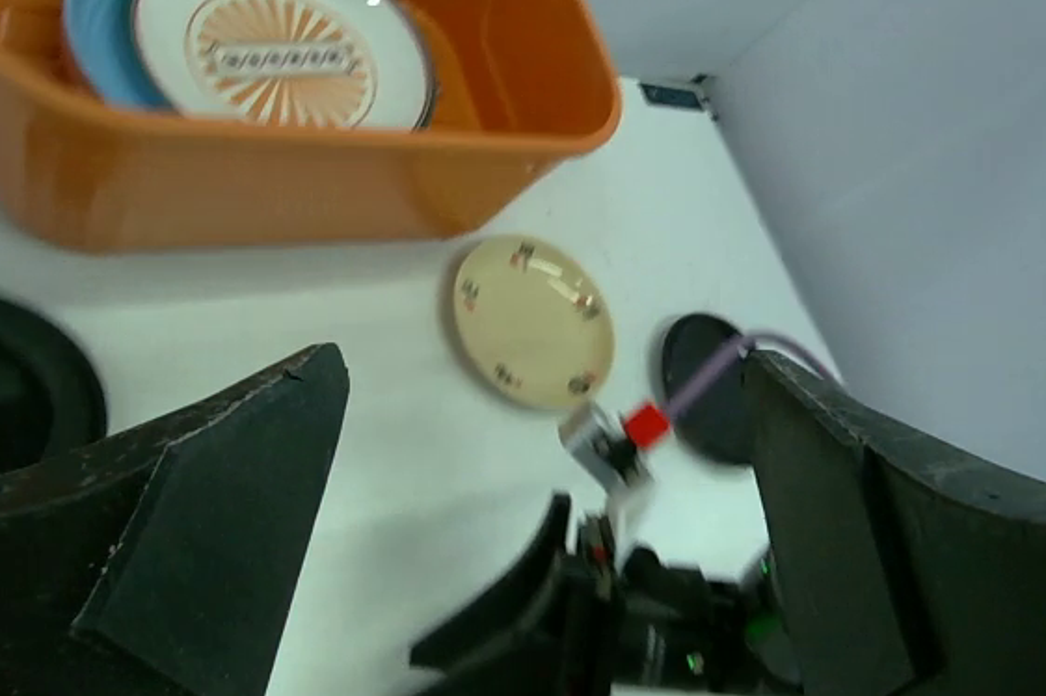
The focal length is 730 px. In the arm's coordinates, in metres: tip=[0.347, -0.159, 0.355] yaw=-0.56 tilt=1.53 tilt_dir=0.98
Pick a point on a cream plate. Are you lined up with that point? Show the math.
Cream plate: at (259, 28)
Spot straight below the gripper: (186, 629)
Error right in the picture ≈ -0.075 m, after correcting for the viewing angle (in raw pixels, the point is right of the landing spot)
Error up in the picture ≈ 0.347 m
Picture right, in the arm's axes = (cos(yaw), sin(yaw)) = (cos(-0.56), sin(-0.56)) = (0.847, -0.531)
Picture up, in the arm's axes = (-sin(yaw), cos(yaw)) = (0.531, 0.847)
Move = error right · picture right + error up · picture up = -0.075 · (0.847, -0.531) + 0.347 · (0.531, 0.847) = (0.121, 0.334) m
New position = tip + move = (0.347, -0.159) + (0.121, 0.334) = (0.468, 0.175) m
Distance to move = √(0.121² + 0.334²) = 0.355 m
Lined up (within 0.02 m)? 0.355 ≥ 0.02, so no
